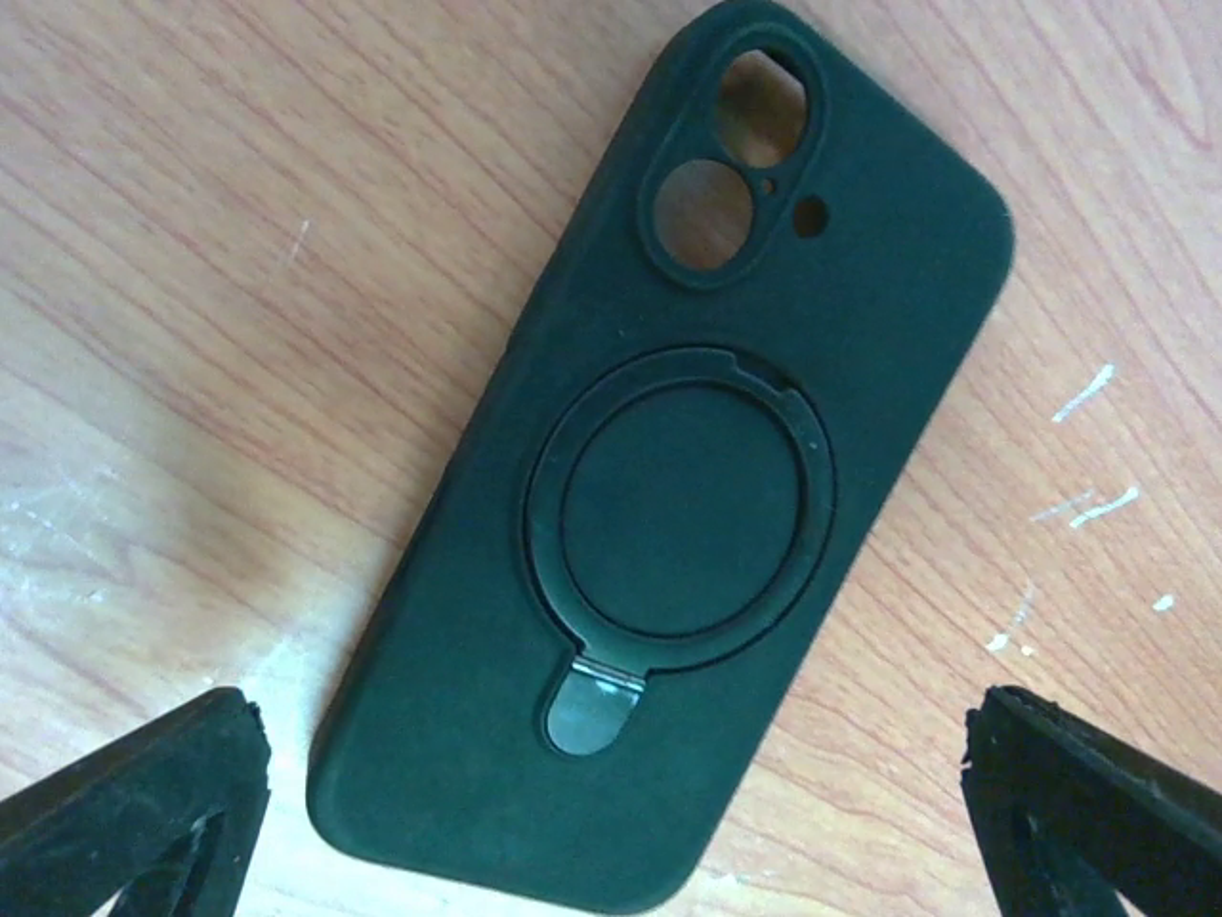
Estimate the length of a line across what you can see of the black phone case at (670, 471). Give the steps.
Actual size ≈ 14.8 cm
Endpoints: (456, 877), (874, 85)
Size in pixels = √((874 - 456)² + (877 - 85)²) = 896 px
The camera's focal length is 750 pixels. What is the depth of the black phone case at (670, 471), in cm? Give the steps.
Depth = focal length · actual size / size in pixels = 750 · 14.8 / 896 = 12.4 cm
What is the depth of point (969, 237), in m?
0.131
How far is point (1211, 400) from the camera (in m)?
0.179
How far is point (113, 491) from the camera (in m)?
0.109
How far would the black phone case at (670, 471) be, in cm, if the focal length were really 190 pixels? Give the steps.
Depth = focal length · actual size / size in pixels = 190 · 14.8 / 896 = 3.1 cm
